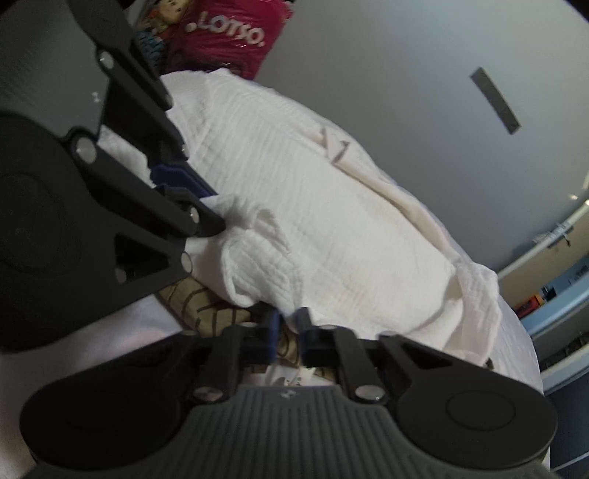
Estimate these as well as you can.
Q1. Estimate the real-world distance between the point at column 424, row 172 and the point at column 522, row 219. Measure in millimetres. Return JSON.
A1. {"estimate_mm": 801}

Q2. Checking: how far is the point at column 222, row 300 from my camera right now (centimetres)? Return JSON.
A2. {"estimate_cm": 15.5}

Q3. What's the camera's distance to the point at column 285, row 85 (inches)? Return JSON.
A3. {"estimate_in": 47.0}

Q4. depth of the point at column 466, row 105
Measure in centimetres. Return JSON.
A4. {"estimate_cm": 103.4}

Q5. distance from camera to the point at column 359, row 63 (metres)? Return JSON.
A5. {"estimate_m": 1.044}

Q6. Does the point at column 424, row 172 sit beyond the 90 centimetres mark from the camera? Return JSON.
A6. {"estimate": true}

